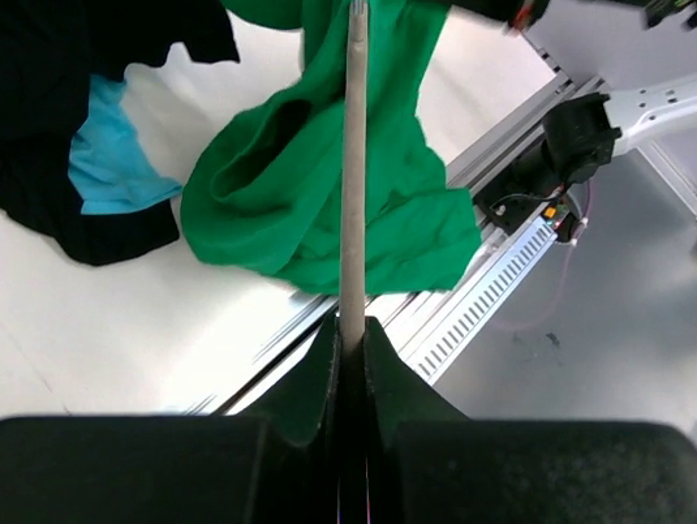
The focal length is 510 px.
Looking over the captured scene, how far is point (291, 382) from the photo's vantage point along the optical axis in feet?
0.31

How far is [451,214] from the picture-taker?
1.917 ft

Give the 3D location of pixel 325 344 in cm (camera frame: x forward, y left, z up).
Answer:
(11.8, 0.5, -1.9)

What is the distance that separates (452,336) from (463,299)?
0.164ft

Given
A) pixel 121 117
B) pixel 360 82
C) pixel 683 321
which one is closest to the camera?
pixel 360 82

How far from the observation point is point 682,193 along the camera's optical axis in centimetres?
82.7

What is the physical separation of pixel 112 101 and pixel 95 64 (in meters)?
0.06

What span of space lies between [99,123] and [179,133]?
79mm

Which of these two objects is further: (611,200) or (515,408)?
(611,200)

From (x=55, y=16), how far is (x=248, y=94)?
9.52 inches

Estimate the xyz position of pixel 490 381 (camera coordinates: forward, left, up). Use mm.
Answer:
(573, -162, -136)

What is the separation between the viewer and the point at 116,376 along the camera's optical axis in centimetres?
44.3

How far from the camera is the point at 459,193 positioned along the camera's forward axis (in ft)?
1.92

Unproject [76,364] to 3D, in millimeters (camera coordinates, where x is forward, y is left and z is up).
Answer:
(436, 232, -87)

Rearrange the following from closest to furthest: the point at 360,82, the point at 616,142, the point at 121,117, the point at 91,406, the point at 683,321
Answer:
the point at 360,82
the point at 91,406
the point at 121,117
the point at 616,142
the point at 683,321

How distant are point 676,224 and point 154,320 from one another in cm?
78.3

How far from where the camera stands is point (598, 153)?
57.2 centimetres

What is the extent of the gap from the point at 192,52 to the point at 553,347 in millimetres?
519

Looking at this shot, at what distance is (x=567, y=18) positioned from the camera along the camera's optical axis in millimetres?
830

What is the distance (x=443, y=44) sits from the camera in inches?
29.12

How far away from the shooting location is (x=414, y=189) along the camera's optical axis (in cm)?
57.1

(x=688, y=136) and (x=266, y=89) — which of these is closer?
(x=266, y=89)

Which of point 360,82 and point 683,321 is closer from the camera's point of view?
point 360,82
